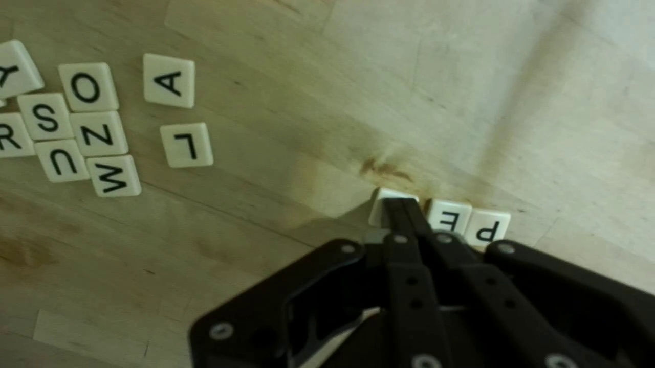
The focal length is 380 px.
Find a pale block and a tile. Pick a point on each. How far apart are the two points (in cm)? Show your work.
Pale block: pixel (44, 110), depth ~ 15.1 cm
Tile: pixel (185, 137), depth ~ 15.8 cm
Gap across the image ~ 5.5 cm
Depth gap = 15.8 - 15.1 = 0.7 cm
Straight-line distance = sqrt(gap across the image**2 + depth gap**2) = sqrt(5.5**2 + 0.7**2) = 5.5 cm
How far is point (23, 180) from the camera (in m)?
0.17
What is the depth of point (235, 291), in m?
0.19
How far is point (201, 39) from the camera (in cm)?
14.5
